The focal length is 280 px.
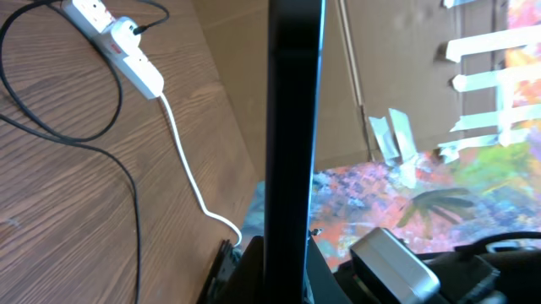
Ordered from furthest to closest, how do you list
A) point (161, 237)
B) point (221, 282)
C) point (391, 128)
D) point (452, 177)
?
point (452, 177), point (391, 128), point (221, 282), point (161, 237)

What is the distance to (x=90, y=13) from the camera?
0.429 metres

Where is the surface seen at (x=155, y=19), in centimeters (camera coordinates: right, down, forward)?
(-27.4, -31.5, 64.4)

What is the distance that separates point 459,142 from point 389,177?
26.2cm

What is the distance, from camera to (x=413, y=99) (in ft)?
2.946

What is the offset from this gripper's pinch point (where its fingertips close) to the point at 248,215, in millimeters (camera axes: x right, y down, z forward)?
(-98, 237, 1083)

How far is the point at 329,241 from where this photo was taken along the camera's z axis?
4.035ft

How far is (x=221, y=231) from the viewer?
0.734 m

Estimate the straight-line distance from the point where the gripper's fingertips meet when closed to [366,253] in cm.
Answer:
8.5

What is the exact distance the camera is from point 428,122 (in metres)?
0.927

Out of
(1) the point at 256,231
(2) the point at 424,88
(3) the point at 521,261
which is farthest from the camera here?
(1) the point at 256,231

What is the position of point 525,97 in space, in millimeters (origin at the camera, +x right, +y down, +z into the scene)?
(796, -172, 852)

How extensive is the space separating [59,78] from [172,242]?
340mm

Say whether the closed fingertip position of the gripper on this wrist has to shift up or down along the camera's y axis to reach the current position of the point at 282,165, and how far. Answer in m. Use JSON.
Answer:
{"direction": "up", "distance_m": 0.031}

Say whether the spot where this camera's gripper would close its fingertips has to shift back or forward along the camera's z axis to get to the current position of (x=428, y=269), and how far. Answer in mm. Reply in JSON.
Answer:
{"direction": "forward", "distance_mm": 47}

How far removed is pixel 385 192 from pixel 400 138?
0.236 m

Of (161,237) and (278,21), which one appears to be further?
(161,237)

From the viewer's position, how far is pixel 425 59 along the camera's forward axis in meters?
0.840

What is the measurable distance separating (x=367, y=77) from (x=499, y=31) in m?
0.375

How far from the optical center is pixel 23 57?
0.347 meters

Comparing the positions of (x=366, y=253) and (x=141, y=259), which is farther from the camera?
(x=141, y=259)

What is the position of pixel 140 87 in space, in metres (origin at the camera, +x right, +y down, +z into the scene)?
(-0.256, -0.128, 0.536)

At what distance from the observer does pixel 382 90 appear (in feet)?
2.948

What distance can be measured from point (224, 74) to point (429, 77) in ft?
2.204

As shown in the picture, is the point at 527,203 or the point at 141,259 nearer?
the point at 141,259

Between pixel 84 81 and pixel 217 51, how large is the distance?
0.563 meters

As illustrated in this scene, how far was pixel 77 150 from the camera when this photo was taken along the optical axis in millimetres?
390
